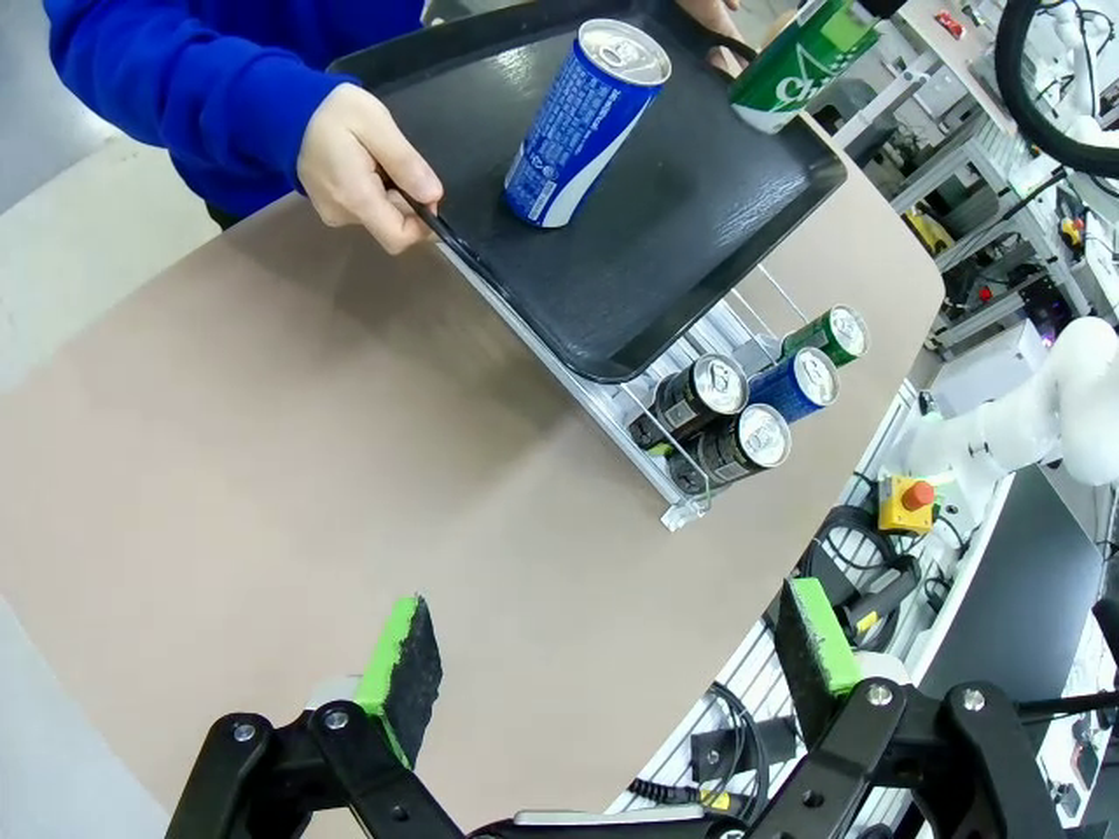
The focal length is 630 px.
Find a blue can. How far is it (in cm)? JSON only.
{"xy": [801, 385], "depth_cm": 48.7}
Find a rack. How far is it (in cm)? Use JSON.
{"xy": [724, 331], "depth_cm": 65.1}
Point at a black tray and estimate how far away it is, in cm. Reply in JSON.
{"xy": [701, 193], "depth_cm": 46.7}
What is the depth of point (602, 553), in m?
0.54
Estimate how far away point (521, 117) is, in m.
0.43
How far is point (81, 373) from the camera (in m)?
0.42
